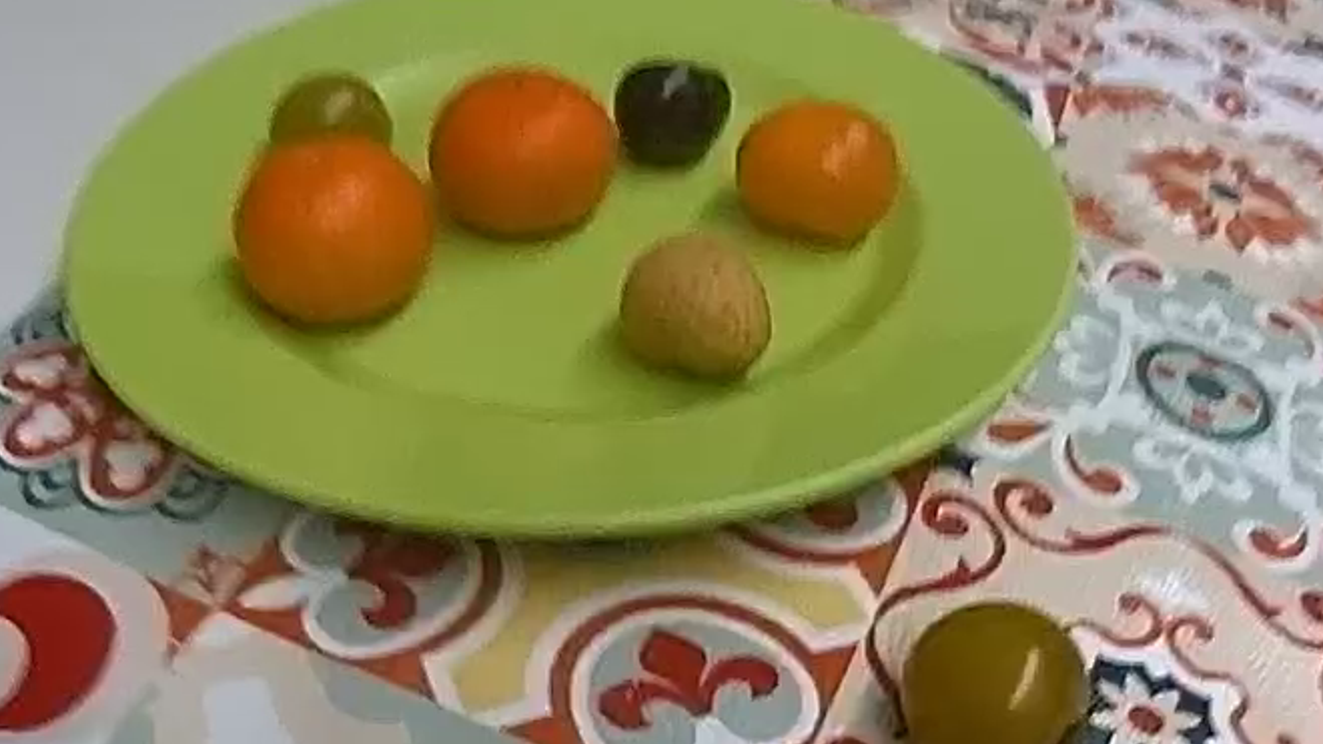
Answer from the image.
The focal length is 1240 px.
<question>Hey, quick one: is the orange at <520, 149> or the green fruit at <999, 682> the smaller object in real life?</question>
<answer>The green fruit</answer>
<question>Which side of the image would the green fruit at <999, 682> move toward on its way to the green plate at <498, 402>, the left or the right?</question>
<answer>Left</answer>
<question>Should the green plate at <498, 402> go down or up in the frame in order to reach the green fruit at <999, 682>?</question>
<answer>Down</answer>
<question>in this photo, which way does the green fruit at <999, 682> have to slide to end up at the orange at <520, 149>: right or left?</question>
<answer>Left</answer>
